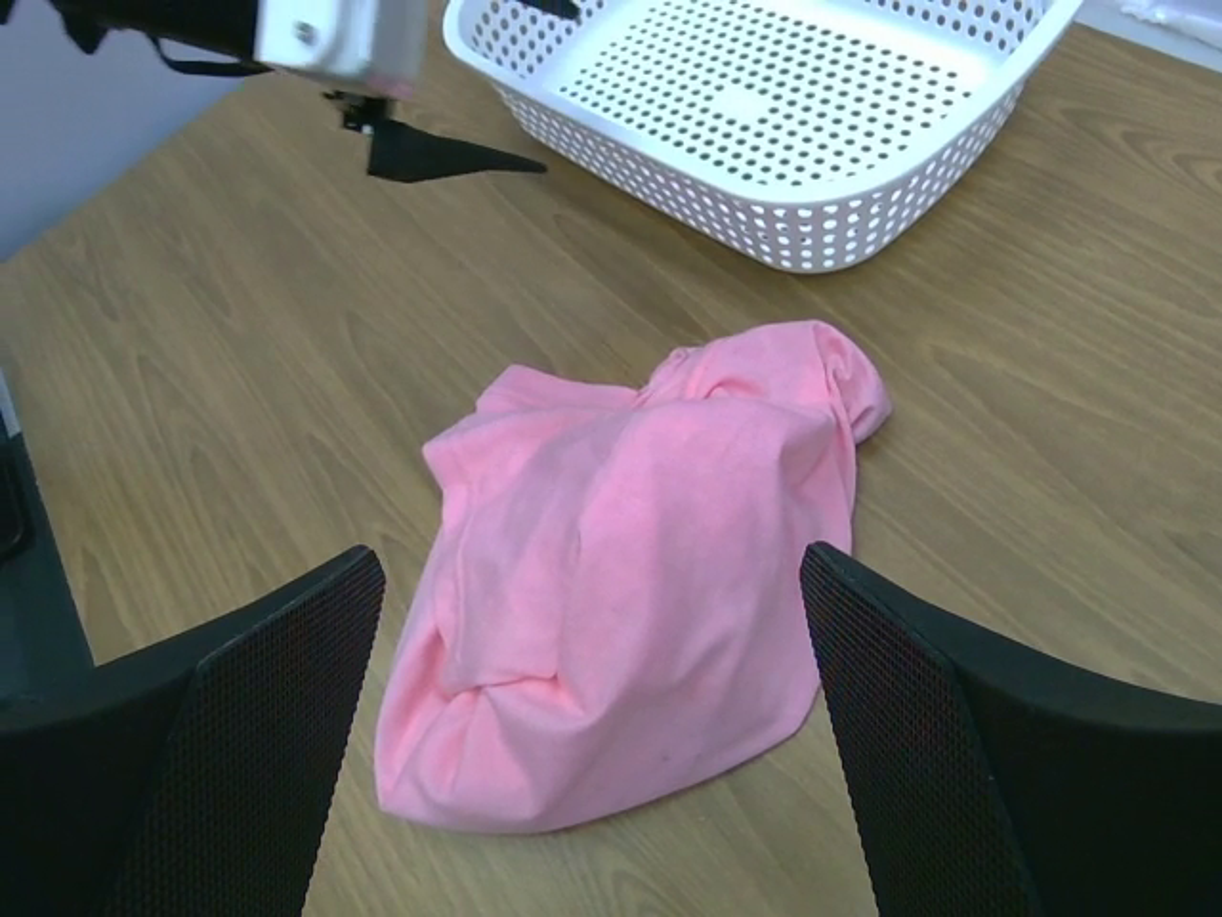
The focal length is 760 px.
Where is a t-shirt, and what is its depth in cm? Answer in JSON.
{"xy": [629, 574], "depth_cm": 28.6}
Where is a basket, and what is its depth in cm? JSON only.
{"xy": [800, 222], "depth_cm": 36.1}
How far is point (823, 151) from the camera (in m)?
0.462
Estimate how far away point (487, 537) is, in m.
0.358
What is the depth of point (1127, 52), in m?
0.435
